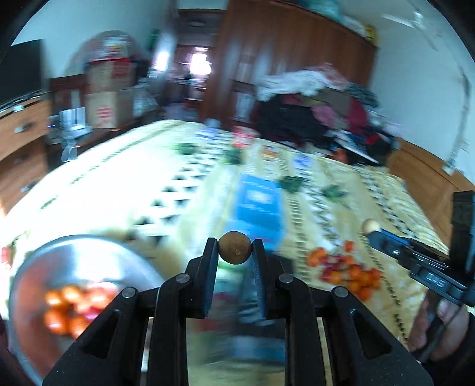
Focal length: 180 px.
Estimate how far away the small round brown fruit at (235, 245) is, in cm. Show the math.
Actual span ≈ 2.2 cm
Edge pixels: (235, 231), (235, 265)
Apparent span = 265 - 231 = 34 px
Distance = focal length * actual span / apparent span = 180 * 2.2 / 34 = 11.6 cm
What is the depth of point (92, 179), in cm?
45.2
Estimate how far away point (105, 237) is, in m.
0.319
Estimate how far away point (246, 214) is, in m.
0.291
